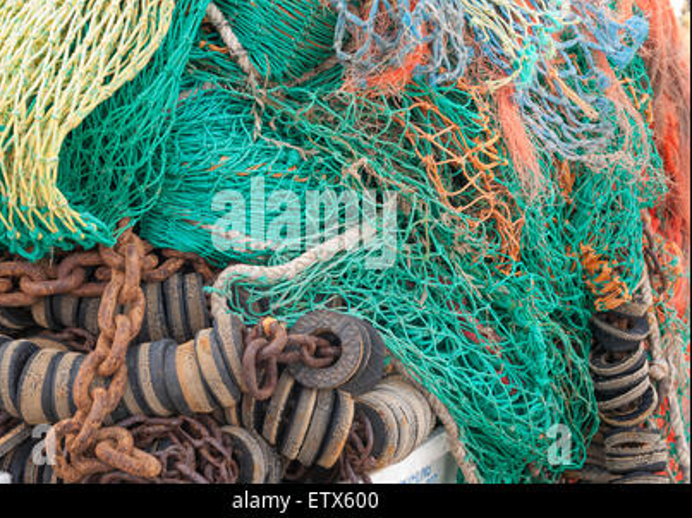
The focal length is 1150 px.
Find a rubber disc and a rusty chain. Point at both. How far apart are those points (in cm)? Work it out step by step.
Rubber disc: at (11, 373), depth ≈ 160.1 cm
Rusty chain: at (107, 378), depth ≈ 159.0 cm
Difference in the image plane ≈ 13.6 cm
Depth difference = 160.1 − 159.0 = 1.1 cm
Distance = √(difference in the image plane² + depth difference²) = √(13.6² + 1.1²) = 13.6 cm
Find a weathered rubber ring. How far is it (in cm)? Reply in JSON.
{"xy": [337, 429], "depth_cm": 162.6}
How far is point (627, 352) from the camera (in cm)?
214.0
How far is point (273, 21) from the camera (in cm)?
178.6
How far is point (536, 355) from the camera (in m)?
1.932
